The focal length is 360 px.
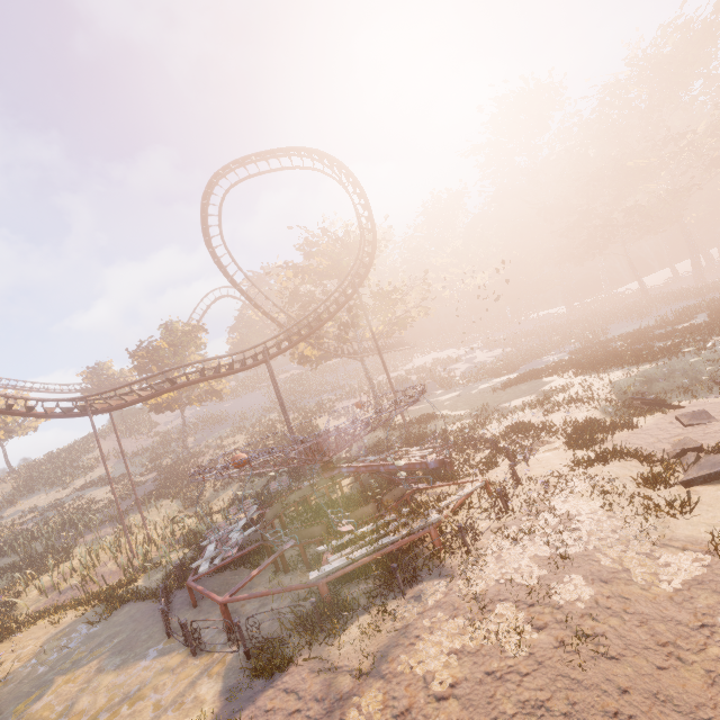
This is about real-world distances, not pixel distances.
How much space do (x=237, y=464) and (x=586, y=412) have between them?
15.6 m

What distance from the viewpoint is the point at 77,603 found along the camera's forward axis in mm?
16516

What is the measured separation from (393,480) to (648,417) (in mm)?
10722

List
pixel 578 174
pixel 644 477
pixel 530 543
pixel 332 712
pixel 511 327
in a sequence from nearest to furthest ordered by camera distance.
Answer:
pixel 332 712 < pixel 530 543 < pixel 644 477 < pixel 578 174 < pixel 511 327

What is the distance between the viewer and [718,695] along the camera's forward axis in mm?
4617

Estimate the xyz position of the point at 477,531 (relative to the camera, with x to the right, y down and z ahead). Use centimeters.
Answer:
(326, 475, 997)

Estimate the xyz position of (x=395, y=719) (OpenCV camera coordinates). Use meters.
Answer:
(0.54, 5.45, 5.46)

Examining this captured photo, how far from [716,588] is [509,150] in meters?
73.1

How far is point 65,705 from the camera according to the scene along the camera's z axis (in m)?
9.09

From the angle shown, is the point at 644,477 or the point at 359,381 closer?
the point at 644,477

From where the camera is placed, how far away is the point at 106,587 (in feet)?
54.0

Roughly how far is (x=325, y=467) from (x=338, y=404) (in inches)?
1263

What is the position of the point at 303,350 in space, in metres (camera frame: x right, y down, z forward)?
(-5.59, -0.94, 35.44)

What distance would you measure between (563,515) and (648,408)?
386 inches

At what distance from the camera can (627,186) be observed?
49312 mm

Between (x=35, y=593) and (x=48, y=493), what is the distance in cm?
3094

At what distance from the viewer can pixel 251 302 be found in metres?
31.5

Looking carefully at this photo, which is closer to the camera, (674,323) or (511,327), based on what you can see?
(674,323)

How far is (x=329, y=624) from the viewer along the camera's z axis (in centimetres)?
828

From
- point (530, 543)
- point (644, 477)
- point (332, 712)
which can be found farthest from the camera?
point (644, 477)

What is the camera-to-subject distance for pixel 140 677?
30.3 ft

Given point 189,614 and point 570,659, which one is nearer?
point 570,659

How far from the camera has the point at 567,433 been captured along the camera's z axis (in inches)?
568
